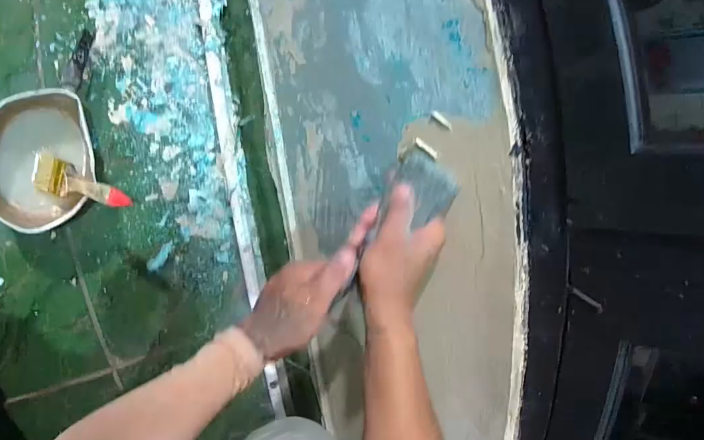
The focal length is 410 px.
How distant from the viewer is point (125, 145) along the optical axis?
0.528m

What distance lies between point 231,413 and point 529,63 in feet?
2.372

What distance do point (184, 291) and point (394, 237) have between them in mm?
404

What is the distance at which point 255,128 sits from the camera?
61.7 cm

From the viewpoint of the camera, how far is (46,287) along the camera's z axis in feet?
1.519

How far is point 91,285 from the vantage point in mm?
508

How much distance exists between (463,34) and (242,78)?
39.9 centimetres

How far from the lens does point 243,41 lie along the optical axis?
57.7 cm

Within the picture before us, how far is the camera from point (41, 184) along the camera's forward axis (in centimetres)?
42.7

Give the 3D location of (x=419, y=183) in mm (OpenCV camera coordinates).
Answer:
(65, -34, 392)

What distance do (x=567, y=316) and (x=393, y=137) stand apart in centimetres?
24.9

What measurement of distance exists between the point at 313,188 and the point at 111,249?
310 mm

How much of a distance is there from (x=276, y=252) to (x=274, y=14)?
38.1cm

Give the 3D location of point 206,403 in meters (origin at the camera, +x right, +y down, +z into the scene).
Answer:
(-0.115, 0.155, 0.303)

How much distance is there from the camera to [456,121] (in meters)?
0.357

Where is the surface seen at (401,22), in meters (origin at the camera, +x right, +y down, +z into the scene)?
(0.052, -0.188, 0.364)

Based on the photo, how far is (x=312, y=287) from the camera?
351mm

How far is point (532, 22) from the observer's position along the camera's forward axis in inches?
11.35
